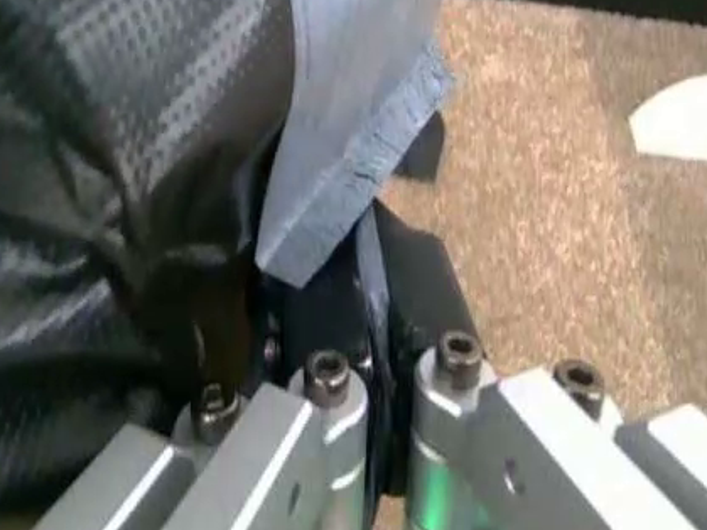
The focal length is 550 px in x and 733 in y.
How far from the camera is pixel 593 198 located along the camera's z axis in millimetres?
418

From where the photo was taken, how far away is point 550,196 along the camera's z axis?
1.348ft

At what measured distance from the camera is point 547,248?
0.40 m

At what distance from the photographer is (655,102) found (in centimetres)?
43.3

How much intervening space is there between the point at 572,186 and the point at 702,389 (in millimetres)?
126

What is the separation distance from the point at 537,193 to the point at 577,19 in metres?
0.15

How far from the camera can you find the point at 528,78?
447 millimetres

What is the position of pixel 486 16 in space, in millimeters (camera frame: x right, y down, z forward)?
(109, -155, 462)

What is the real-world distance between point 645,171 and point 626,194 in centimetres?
2.7

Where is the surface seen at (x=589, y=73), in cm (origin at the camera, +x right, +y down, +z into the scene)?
(18.9, -11.7, 46.1)

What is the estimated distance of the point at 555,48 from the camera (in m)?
0.46

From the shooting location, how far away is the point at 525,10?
18.58 inches

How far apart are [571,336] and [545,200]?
78 millimetres

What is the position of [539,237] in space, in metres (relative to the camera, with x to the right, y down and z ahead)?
(0.126, -0.015, 0.396)

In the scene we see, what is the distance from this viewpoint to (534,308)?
376 millimetres

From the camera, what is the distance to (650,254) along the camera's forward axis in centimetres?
41.0
